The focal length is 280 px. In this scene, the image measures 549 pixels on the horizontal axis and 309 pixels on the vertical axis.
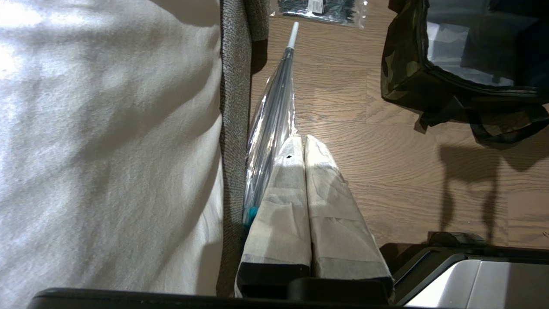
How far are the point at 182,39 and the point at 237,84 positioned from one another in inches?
6.84

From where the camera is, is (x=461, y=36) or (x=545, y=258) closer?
(x=545, y=258)

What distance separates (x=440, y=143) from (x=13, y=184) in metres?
0.710

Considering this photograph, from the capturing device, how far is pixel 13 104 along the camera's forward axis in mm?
91

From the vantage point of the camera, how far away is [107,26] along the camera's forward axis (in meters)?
0.126

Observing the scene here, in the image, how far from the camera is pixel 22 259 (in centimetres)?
9.2

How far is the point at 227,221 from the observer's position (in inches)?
13.65

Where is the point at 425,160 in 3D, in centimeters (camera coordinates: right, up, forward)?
(34.0, -1.4, 62.6)

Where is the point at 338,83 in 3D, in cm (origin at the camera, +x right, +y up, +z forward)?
(14.7, 16.4, 65.0)

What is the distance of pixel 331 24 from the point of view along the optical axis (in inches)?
26.03

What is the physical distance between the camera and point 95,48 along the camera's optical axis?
120 mm

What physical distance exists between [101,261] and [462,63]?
2.577ft

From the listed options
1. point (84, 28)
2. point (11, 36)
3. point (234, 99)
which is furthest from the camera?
point (234, 99)

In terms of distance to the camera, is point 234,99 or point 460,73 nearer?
point 234,99

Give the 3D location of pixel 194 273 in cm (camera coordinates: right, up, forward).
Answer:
(-6.7, -10.0, 23.3)

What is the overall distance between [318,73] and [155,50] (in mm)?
535

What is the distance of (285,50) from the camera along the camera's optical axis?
2.127 ft

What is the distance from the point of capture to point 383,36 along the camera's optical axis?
656 mm

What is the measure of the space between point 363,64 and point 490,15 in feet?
1.000

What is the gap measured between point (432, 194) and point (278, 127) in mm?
375

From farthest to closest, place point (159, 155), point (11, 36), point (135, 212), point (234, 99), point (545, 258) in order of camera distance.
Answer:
point (545, 258) → point (234, 99) → point (159, 155) → point (135, 212) → point (11, 36)

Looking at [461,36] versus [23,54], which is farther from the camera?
[461,36]

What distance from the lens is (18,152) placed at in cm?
9.2
